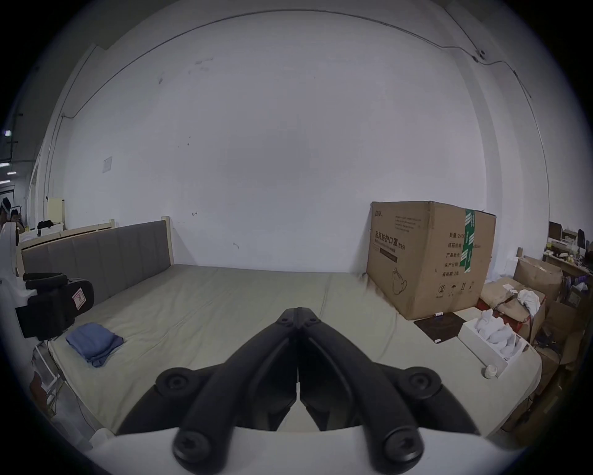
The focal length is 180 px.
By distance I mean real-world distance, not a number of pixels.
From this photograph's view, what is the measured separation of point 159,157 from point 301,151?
46.47 inches

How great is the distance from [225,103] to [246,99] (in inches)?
6.36

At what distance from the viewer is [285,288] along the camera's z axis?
91.6cm

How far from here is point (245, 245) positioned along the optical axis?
1186 mm

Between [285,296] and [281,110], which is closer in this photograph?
[285,296]

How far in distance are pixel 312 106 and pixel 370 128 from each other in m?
0.437

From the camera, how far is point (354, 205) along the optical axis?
1.127 metres

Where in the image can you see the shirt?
(94, 341)

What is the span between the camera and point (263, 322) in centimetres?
61.8

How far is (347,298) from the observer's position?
32.28 inches

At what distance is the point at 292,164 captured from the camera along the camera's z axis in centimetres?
109.1

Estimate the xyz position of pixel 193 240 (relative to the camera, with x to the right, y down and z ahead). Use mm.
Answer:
(-785, 18, 1190)

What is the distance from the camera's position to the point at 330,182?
1.106 m

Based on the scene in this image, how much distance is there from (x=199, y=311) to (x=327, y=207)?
94.9 cm

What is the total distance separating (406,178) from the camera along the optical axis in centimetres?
107.2

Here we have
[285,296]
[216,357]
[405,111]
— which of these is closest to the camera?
[216,357]

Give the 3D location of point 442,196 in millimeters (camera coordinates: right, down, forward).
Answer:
(1169, -333, 1063)

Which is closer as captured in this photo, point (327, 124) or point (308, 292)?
point (308, 292)
